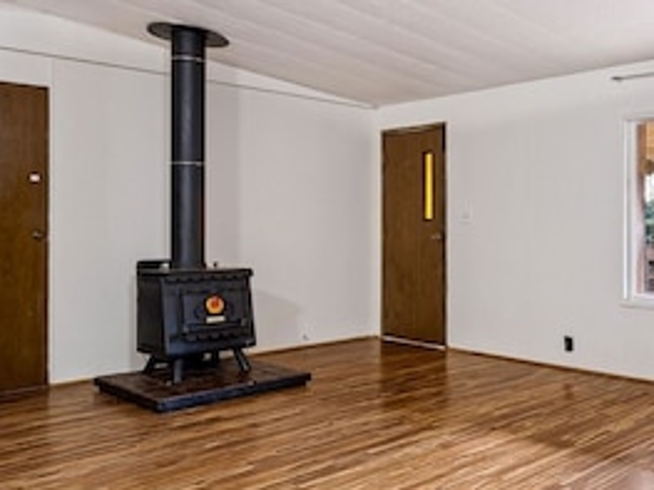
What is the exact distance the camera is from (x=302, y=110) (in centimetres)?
655

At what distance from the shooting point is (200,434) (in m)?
4.08

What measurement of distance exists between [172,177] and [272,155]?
1365mm

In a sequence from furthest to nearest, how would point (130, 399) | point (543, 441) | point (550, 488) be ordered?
point (130, 399), point (543, 441), point (550, 488)

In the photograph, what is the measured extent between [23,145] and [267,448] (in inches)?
114

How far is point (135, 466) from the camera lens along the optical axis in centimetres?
362

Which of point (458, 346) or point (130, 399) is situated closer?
point (130, 399)

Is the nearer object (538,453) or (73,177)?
(538,453)

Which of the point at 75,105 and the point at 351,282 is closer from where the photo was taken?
the point at 75,105

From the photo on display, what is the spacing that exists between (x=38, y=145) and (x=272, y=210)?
1.84m

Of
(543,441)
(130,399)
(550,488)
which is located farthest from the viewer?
(130,399)

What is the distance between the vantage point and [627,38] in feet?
13.7

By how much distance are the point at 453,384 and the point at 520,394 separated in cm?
54

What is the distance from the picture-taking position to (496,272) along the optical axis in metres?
5.85

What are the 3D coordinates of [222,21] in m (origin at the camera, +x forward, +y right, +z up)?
(4.91, -0.64, 1.50)

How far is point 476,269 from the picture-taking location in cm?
602

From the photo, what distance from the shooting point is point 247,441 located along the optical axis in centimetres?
389

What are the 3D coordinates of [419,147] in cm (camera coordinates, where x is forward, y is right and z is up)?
(656, 90, 92)

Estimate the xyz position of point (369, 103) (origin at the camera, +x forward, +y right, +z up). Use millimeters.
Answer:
(6873, 451, 1386)

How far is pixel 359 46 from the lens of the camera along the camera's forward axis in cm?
500

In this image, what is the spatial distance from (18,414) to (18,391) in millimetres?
628

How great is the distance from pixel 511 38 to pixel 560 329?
2312 millimetres

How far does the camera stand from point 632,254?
4.82 meters
